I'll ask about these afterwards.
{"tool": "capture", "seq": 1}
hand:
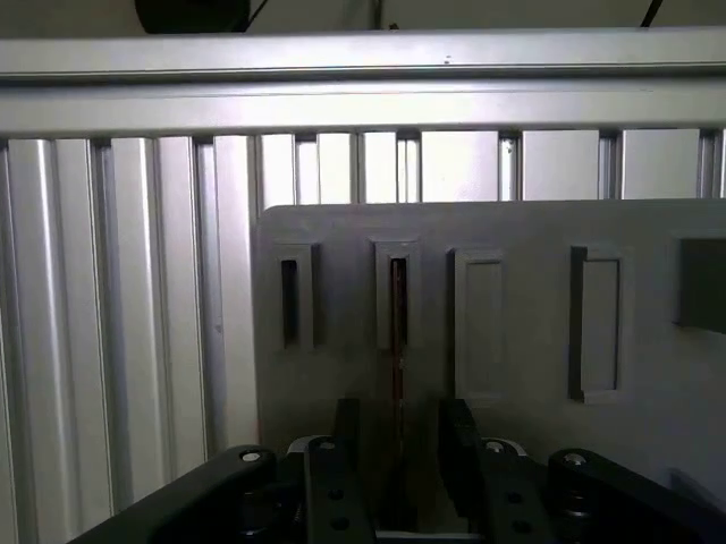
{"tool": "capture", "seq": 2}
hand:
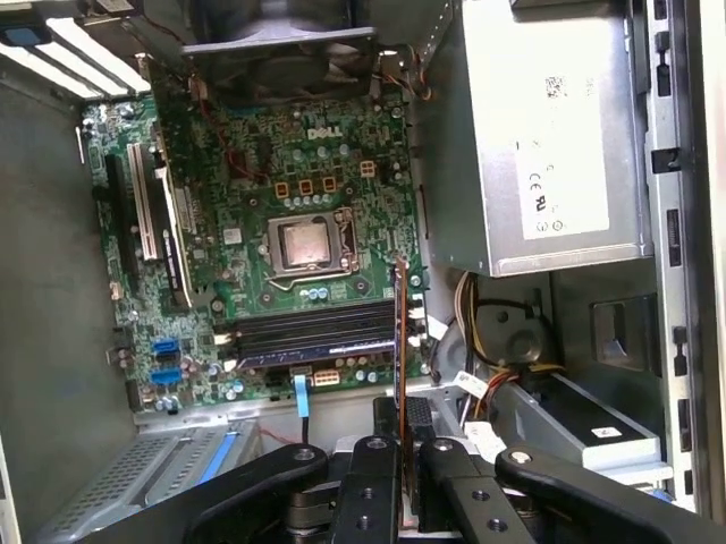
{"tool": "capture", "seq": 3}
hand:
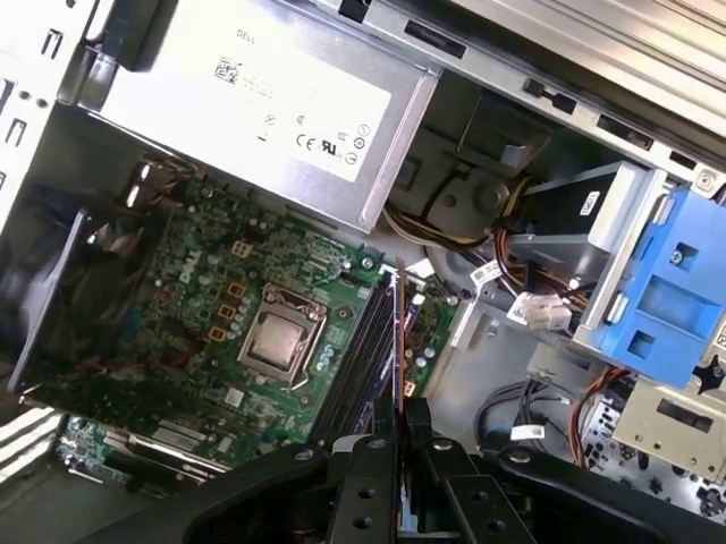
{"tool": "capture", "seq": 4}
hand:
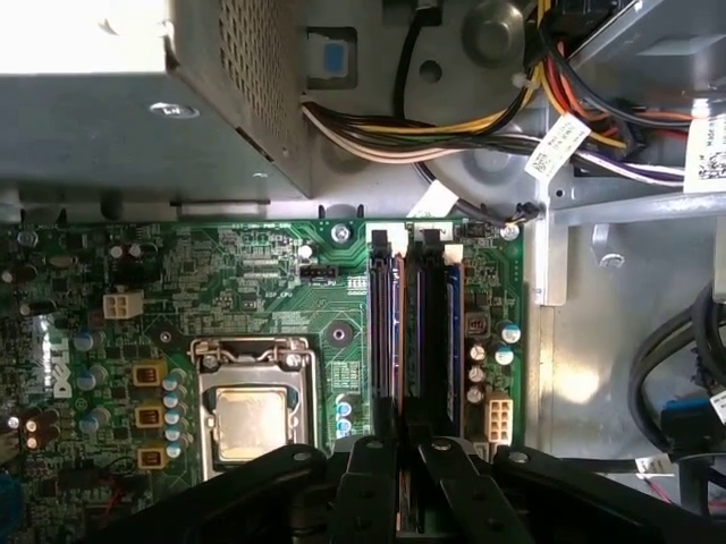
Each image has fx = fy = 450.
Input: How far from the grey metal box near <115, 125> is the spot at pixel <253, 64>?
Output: 1.3 inches
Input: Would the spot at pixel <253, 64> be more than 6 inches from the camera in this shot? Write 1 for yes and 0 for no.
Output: 0
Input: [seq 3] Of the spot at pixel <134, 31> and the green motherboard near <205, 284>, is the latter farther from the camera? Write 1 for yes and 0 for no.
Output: 1
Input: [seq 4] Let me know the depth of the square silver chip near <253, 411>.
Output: 7.5 inches
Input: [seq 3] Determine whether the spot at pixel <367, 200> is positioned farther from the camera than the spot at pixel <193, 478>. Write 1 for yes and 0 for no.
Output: 0
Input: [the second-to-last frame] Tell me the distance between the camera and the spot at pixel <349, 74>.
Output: 7.7 inches
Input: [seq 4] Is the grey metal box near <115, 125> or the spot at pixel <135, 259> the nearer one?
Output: the grey metal box near <115, 125>
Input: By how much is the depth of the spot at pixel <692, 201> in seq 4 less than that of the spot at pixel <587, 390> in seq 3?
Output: 8.4 inches
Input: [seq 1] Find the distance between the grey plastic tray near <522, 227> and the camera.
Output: 6.5 inches
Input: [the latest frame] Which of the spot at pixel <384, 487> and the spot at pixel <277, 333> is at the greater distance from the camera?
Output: the spot at pixel <277, 333>
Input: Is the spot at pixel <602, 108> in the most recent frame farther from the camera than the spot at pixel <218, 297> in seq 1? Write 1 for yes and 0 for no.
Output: 0
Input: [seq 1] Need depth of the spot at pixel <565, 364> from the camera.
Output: 6.7 inches
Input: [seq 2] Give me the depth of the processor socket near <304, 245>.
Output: 13.7 inches
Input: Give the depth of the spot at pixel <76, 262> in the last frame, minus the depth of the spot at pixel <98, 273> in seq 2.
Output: -5.8 inches
